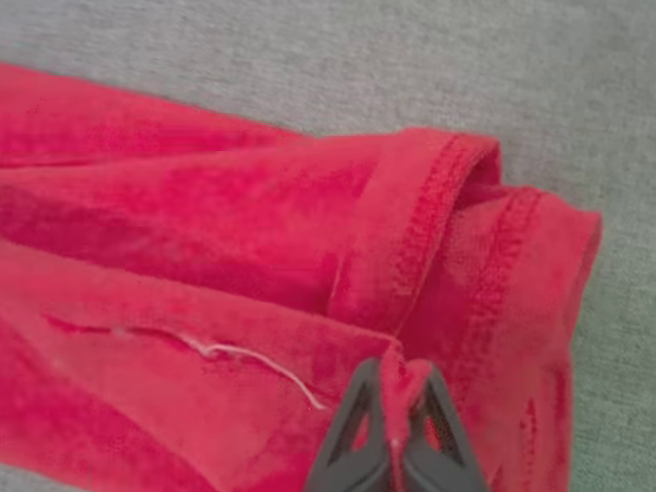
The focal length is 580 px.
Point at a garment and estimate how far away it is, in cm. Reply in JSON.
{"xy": [47, 286], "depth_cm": 14.0}
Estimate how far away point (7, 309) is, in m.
0.146
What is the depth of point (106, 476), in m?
0.150
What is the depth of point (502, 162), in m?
0.149
